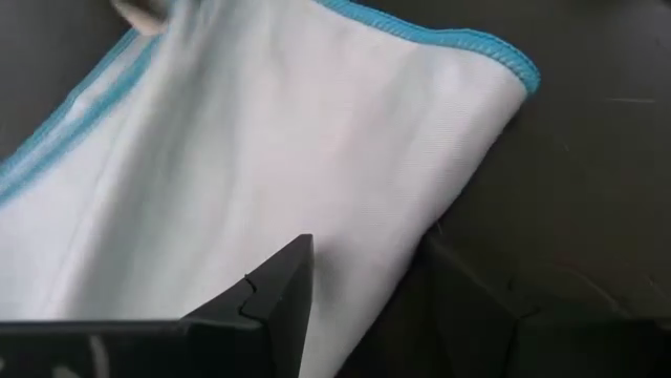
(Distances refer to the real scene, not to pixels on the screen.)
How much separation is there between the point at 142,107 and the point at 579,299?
16.0 cm

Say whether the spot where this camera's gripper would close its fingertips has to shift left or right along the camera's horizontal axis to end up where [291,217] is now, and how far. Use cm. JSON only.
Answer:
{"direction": "left", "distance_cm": 2.6}

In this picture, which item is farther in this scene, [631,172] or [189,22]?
[189,22]

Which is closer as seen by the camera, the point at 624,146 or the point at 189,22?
the point at 624,146

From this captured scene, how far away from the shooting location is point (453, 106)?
10.0cm

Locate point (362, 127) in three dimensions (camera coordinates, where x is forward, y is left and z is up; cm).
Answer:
(11.4, -0.8, 2.2)

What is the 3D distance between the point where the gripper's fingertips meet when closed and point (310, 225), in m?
0.021

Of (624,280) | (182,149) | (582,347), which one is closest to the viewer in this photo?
(582,347)

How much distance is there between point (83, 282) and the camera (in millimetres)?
120

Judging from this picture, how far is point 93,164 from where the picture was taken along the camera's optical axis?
137 millimetres

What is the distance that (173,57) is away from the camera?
5.28 inches

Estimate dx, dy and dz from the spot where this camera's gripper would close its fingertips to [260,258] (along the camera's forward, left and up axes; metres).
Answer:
(0.004, 0.036, -0.003)

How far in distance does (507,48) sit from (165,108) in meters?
0.122

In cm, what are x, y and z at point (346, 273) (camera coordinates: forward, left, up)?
(10.2, -0.2, -2.4)

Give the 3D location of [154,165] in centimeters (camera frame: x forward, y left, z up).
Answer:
(12.7, 6.9, 1.0)

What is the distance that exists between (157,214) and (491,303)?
0.114 m

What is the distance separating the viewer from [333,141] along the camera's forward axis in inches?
4.57

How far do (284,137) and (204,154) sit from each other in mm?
32

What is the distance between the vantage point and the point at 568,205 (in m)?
0.098

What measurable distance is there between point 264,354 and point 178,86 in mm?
114

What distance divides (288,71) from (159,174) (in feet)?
0.204

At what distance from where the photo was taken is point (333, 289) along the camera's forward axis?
102 mm

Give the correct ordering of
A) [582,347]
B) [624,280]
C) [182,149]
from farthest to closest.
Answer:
[182,149] → [624,280] → [582,347]

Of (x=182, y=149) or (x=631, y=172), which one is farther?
(x=182, y=149)

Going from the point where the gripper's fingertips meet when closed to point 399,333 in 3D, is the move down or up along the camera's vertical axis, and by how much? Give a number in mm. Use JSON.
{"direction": "down", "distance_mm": 22}

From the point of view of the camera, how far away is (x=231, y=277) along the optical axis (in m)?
0.114

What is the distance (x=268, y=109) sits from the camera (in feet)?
0.414
